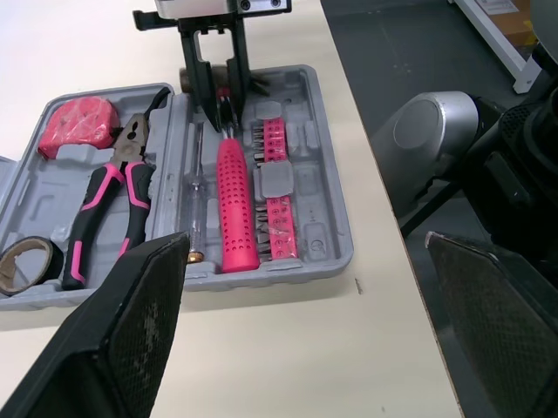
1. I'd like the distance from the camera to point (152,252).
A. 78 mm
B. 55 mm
A
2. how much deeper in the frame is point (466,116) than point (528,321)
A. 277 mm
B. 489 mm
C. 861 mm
A
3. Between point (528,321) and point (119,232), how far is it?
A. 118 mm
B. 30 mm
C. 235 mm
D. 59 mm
C
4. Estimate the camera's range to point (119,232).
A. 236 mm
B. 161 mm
A
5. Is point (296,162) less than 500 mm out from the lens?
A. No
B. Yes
B
